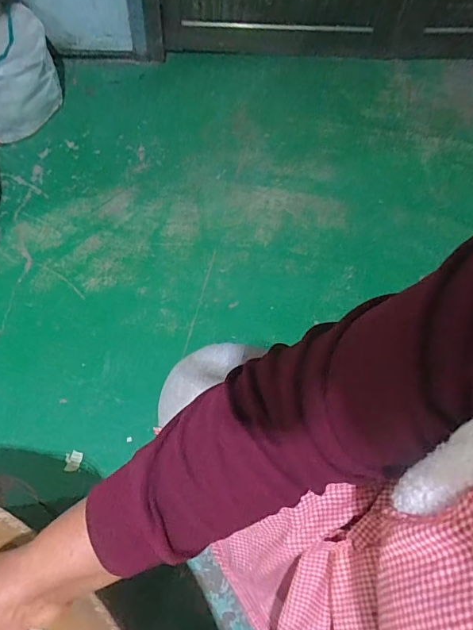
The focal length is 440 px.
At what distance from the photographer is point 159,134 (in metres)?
1.18

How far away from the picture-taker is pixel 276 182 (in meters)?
1.11

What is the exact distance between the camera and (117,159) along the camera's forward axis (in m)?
1.15

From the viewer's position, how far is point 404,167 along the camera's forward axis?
111.7 centimetres

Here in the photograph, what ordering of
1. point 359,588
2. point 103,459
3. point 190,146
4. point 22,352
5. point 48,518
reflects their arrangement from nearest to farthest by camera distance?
point 359,588 < point 48,518 < point 103,459 < point 22,352 < point 190,146

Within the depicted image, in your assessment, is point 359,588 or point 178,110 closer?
point 359,588

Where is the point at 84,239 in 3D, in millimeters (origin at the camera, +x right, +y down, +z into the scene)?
(-351, -174, 997)

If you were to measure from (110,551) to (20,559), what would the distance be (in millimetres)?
65

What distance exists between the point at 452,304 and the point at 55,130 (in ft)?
4.12

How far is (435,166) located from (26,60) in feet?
3.31

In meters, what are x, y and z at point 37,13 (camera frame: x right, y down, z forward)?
(-0.576, -0.870, 1.264)

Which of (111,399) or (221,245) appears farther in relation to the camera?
(221,245)

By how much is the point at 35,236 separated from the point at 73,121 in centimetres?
40.6

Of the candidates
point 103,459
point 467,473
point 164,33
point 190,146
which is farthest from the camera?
point 164,33

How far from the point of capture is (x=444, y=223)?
105.6 centimetres

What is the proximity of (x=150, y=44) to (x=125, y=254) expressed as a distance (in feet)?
2.49

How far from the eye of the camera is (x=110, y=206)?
3.459 ft

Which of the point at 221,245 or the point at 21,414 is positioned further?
the point at 221,245

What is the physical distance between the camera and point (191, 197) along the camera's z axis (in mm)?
1079

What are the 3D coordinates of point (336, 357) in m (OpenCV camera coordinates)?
(0.060, 0.026, 0.280)

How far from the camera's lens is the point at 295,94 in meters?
1.25

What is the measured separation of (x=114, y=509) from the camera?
0.30m

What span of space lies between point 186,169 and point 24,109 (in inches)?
18.12
